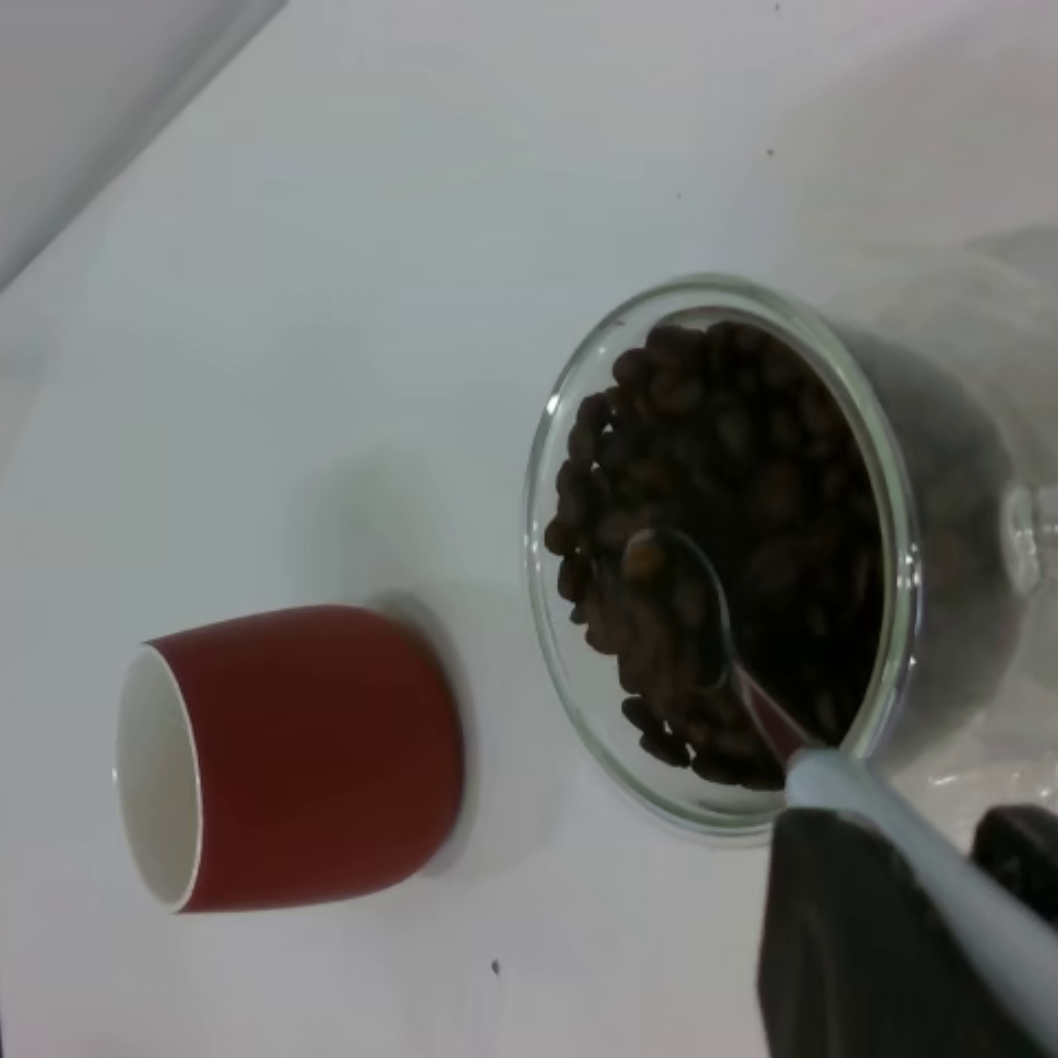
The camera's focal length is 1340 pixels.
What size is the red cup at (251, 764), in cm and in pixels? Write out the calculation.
Real size: about 11.1 cm
Opposite edges: (117, 787), (458, 730)
Apparent size = sqrt((458 - 117)^2 + (787 - 730)^2) = 346 px
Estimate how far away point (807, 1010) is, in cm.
11.0
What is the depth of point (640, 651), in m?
0.227
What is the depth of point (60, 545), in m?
0.766
